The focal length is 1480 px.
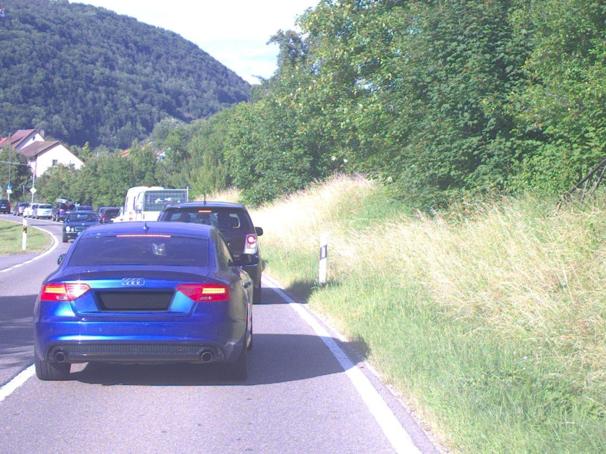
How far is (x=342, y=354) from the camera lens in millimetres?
15507

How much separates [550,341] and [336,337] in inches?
163

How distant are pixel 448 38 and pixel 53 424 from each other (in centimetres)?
2529

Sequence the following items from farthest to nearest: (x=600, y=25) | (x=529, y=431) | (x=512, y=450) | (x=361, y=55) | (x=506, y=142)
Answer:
(x=361, y=55)
(x=506, y=142)
(x=600, y=25)
(x=529, y=431)
(x=512, y=450)

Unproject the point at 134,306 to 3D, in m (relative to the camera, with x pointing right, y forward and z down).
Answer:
(-1.36, 12.04, 0.64)

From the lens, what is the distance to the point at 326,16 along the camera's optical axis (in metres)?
40.6

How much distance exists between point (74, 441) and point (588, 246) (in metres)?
10.3

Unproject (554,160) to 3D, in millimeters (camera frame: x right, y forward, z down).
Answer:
(5688, 33360, -1489)

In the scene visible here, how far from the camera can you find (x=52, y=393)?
12.1 m

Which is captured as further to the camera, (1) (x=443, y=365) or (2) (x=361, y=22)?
(2) (x=361, y=22)

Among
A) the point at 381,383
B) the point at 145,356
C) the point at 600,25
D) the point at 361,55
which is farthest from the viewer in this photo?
the point at 361,55

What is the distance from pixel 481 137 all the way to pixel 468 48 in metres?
2.10

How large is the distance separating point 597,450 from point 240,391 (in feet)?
14.3

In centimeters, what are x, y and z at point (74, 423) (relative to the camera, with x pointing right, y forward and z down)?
(-160, 1039, 137)

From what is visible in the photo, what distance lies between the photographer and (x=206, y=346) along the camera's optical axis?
1188 centimetres

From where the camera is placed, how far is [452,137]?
3497cm

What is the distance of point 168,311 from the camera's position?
12.0m

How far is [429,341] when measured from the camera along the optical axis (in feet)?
48.4

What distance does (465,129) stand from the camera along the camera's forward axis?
129ft

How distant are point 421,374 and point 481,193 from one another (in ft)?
75.4

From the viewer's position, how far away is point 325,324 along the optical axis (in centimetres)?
1952

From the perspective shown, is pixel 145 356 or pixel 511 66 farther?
pixel 511 66

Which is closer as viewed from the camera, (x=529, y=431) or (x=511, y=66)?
(x=529, y=431)
